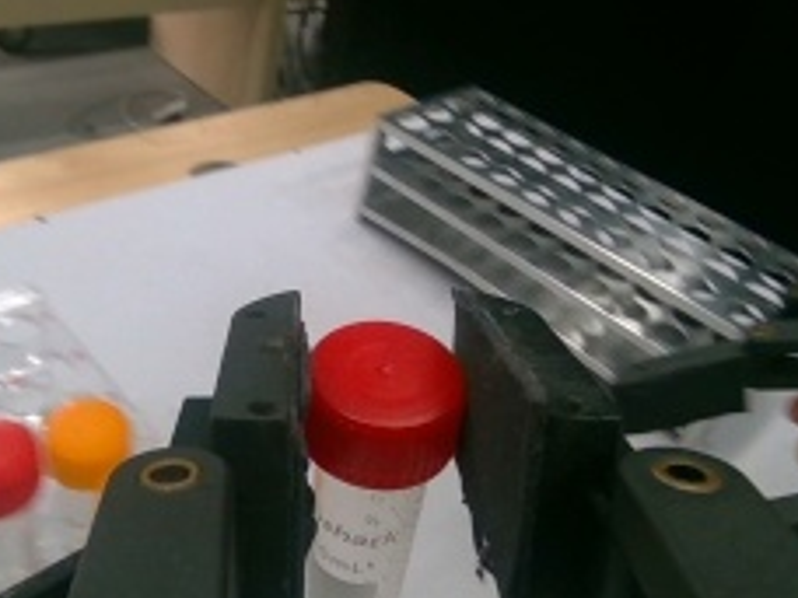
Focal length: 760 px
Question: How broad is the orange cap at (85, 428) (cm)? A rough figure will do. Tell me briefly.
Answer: Close to 2 cm.

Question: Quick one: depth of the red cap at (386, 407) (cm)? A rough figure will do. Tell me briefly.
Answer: Approximately 10 cm.

